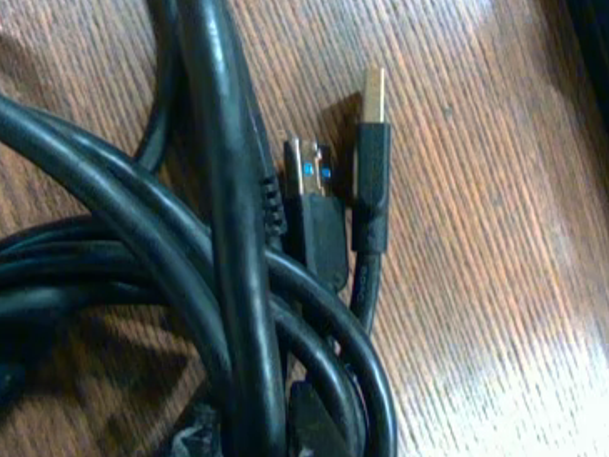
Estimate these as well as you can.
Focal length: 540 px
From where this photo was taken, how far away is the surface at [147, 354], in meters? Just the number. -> 0.11
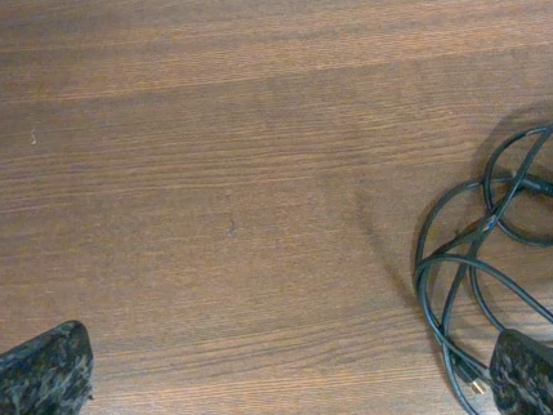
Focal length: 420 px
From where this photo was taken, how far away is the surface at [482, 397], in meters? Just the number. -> 0.35
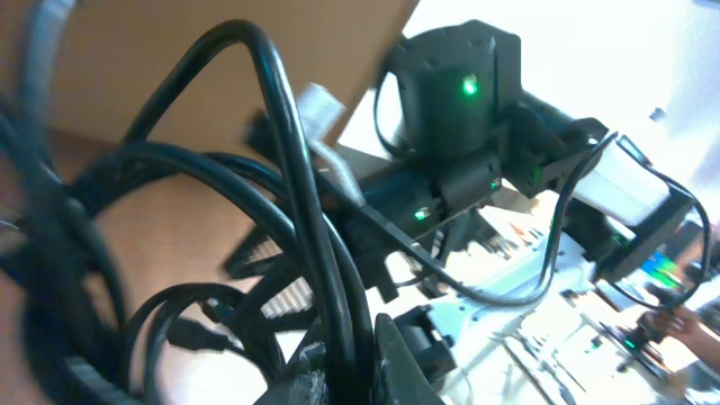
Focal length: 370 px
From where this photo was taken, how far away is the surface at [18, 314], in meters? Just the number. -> 0.37
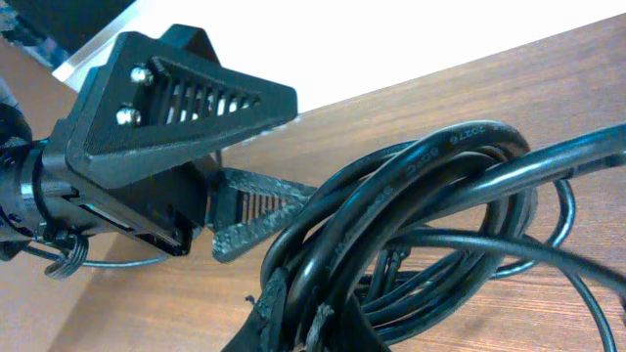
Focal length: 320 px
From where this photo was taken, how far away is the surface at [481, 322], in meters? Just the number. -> 0.35
